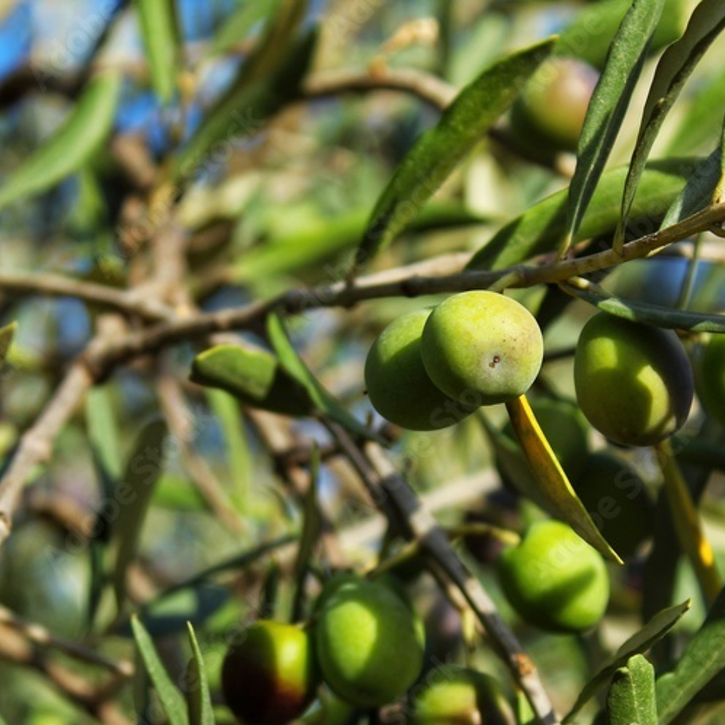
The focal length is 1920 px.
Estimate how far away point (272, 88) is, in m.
0.409
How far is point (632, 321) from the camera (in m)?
0.266
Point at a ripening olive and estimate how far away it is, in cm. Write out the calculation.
Pixel: (632, 380)
Edge pixels: (593, 318), (667, 436)
Size in pixels = √((667 - 593)² + (436 - 318)²) = 139 px
Actual size ≈ 1.9 cm
Depth = focal length · actual size / size in pixels = 1920 · 1.9 / 139 = 26.2 cm
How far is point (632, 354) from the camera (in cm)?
26.2
